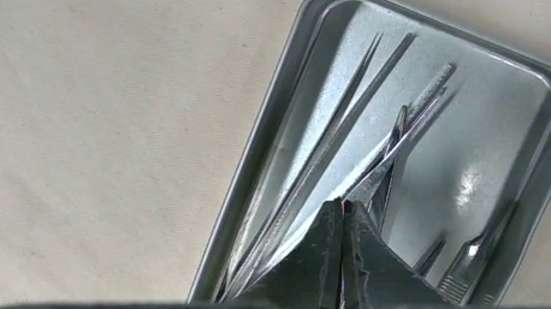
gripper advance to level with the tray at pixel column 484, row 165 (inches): 1
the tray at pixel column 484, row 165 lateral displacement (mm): 47 right
